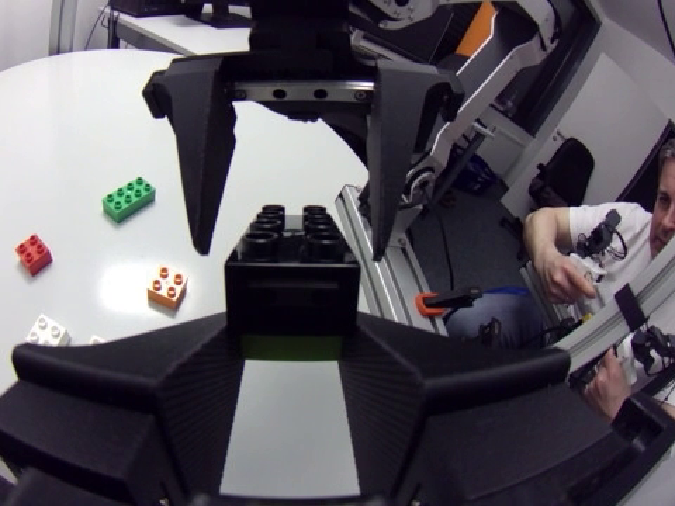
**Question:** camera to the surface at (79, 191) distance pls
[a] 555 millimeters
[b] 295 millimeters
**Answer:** b

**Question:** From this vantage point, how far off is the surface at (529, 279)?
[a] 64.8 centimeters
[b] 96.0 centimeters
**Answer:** a

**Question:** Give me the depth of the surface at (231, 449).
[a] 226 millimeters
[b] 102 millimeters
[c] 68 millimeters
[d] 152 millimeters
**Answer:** a

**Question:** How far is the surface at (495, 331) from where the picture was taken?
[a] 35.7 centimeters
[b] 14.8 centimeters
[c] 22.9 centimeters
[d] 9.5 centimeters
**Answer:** a

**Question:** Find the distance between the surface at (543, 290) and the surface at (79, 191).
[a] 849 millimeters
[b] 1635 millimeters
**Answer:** a

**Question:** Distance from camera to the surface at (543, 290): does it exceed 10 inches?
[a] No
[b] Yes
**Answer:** b

